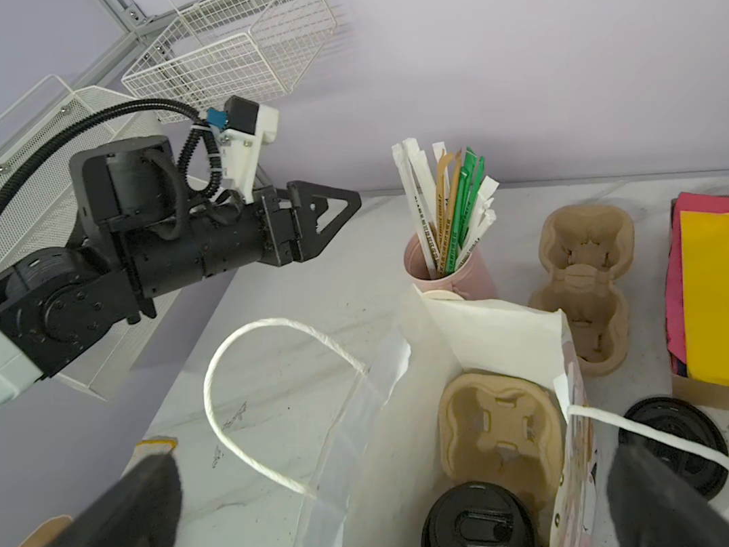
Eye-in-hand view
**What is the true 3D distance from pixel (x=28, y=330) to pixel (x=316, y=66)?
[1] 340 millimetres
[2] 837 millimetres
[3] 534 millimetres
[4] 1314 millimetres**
3

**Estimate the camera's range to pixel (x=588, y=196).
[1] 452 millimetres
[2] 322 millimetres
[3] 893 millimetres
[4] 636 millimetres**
4

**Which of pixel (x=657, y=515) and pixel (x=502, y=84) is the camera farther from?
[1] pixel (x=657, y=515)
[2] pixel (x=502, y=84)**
2

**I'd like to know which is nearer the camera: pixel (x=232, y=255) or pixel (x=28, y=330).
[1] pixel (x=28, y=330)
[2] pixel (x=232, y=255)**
1

